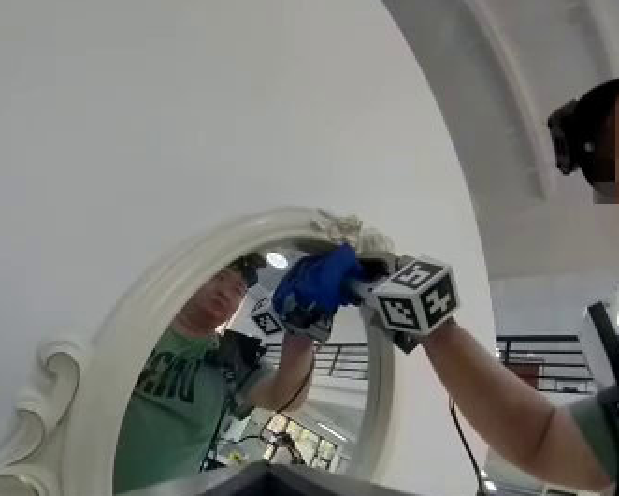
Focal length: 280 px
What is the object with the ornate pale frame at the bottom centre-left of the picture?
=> It is a mirror with a decorative cream-white frame.
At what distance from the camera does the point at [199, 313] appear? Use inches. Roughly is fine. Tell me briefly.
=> The depth at the point at [199, 313] is 13 inches.
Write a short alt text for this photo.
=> A person in a green T-shirt holds a device with a patterned cube and blue material against an ornate white-framed mirror.
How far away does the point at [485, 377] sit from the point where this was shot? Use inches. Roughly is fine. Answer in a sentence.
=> The camera is separated from the point at [485, 377] by 13 inches.
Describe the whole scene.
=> A person holds a device bearing a cube with black-and-white marker patterns, with bunched blue material at its end, up to an ornate cream-framed mirror. The mirror reflects the person in a green T-shirt, along with a railing and a bright light. The surroundings are mostly pale walls, with part of the person visible at the right edge.
